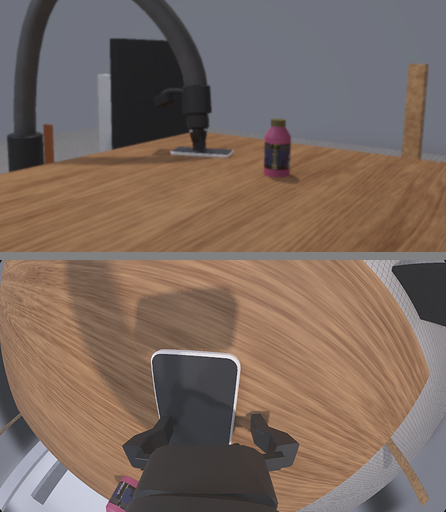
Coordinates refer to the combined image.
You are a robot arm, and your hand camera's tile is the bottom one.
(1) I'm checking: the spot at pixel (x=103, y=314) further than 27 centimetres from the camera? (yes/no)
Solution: no
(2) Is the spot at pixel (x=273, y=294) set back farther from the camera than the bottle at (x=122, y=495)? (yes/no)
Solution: no
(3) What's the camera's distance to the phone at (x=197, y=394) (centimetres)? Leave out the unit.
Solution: 12
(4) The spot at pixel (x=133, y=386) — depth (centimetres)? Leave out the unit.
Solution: 14
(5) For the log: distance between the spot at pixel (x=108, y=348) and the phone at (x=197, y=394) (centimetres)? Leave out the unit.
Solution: 10
